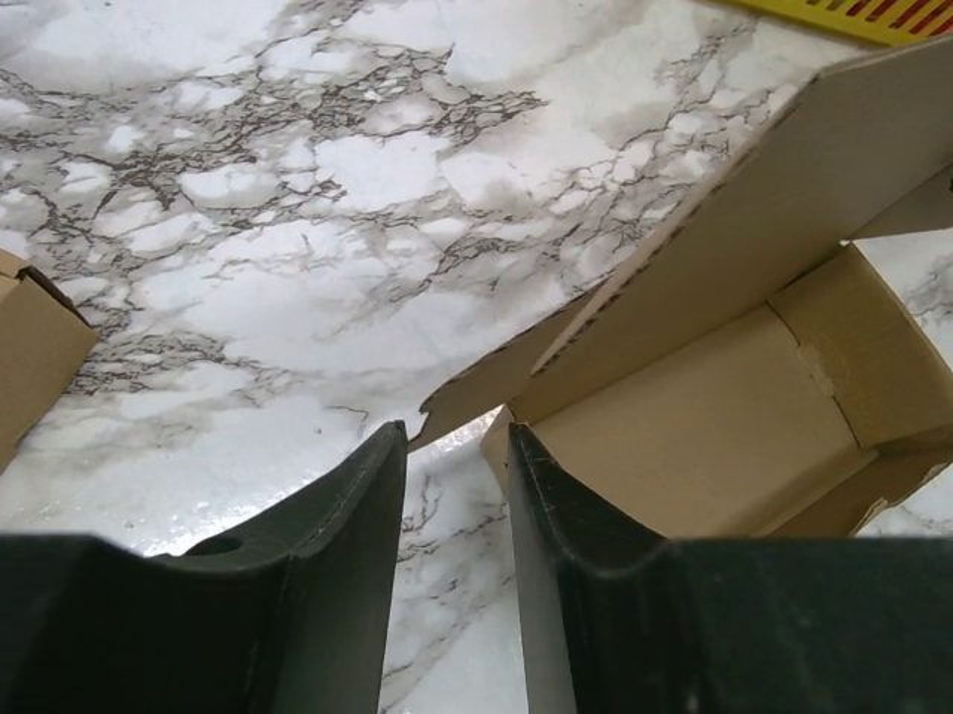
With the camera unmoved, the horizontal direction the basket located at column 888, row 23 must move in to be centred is left.
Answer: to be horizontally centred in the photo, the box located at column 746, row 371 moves left.
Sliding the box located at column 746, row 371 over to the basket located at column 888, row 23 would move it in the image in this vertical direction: up.
